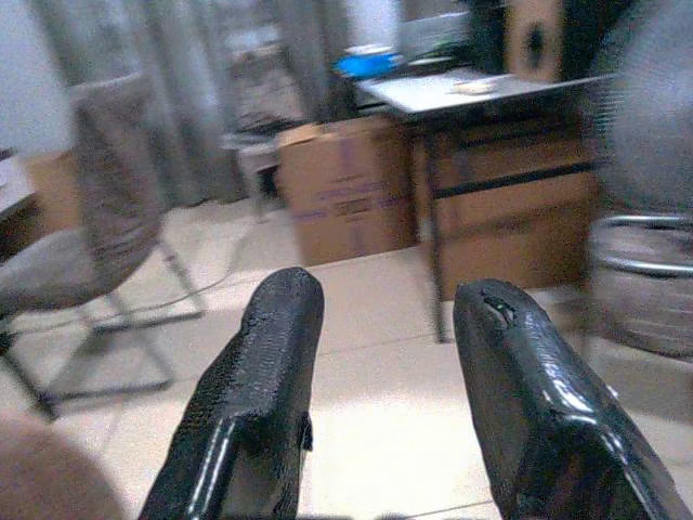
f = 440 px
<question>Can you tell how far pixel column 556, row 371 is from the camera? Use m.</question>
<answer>0.063</answer>
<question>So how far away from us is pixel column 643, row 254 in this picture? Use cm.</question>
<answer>84.8</answer>
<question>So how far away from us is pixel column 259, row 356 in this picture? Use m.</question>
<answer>0.066</answer>
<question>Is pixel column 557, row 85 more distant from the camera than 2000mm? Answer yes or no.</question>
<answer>no</answer>
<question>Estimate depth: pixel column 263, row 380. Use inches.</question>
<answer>2.5</answer>
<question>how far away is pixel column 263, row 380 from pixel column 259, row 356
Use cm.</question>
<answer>0.5</answer>
